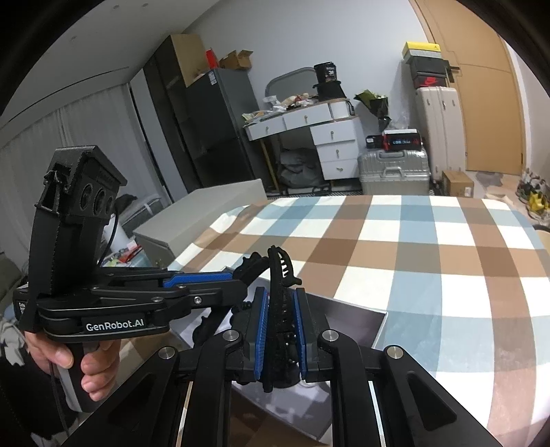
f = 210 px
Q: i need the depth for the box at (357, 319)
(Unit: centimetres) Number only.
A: 14.8
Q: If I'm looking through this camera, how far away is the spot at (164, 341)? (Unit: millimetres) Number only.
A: 236
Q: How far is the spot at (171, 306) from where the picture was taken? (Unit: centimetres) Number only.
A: 9.9
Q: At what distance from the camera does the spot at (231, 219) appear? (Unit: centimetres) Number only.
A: 52.8
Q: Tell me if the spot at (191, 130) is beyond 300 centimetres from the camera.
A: Nope
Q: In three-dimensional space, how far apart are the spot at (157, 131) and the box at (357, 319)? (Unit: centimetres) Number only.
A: 323.1
